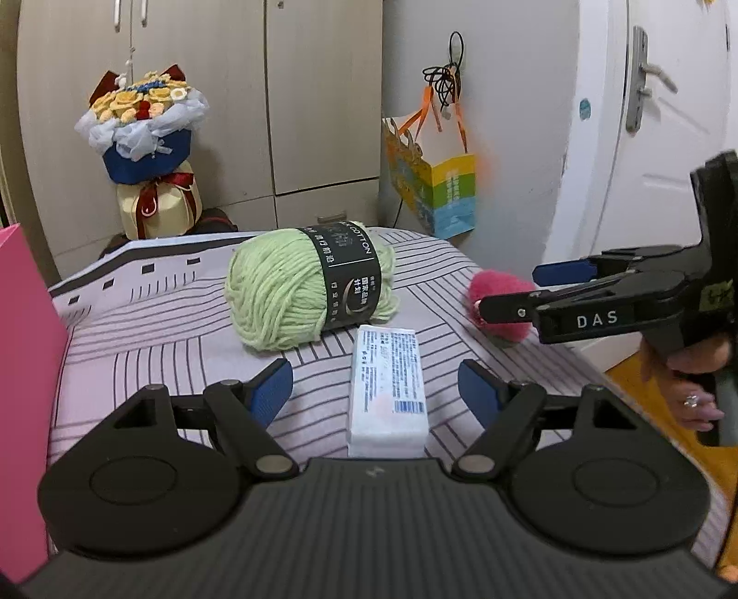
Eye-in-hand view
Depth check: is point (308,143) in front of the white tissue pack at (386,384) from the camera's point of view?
no
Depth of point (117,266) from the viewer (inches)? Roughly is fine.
13 in
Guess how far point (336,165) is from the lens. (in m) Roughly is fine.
0.99 m
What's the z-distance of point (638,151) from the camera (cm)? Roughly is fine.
51 cm
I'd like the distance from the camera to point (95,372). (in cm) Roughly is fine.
19 cm
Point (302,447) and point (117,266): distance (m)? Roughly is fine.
0.32 m
